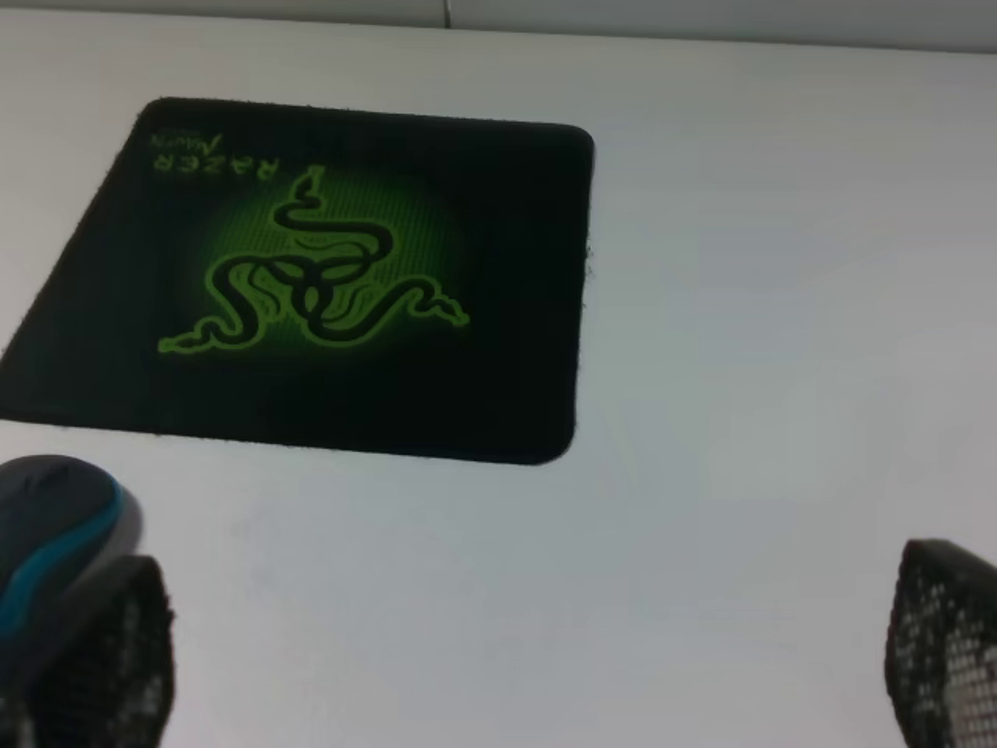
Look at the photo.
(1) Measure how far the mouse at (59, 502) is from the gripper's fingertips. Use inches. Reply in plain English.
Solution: From the fingertips, the distance to the mouse at (59, 502) comes to 12.6 inches.
